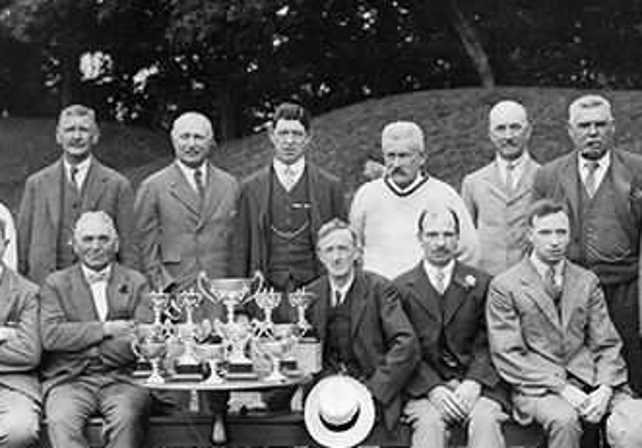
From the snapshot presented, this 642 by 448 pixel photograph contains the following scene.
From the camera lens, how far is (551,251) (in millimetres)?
6797

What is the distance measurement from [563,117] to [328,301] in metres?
11.8

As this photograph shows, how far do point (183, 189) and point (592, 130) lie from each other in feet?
6.86

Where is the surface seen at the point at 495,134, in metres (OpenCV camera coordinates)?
(0.88, -0.45, 7.45)

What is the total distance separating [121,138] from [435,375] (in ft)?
61.4

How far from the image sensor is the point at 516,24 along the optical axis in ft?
73.3

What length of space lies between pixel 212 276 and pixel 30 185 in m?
1.08

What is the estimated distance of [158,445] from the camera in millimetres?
6913

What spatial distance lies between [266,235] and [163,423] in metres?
1.16

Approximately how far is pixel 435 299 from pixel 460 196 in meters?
0.89

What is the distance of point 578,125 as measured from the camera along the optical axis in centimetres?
717

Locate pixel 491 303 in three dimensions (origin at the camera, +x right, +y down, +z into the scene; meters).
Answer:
(0.80, 0.38, 6.90)

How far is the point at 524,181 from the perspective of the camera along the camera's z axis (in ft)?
24.7

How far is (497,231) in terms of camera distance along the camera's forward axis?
298 inches

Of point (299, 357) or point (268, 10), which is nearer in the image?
point (299, 357)

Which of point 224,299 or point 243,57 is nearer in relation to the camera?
point 224,299

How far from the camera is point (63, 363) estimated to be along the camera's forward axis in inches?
276

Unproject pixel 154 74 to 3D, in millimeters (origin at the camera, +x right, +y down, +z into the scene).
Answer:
(-3060, -2742, 26556)

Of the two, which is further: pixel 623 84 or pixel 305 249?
pixel 623 84

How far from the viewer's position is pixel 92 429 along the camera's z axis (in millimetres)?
6798

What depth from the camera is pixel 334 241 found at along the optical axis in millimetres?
6843
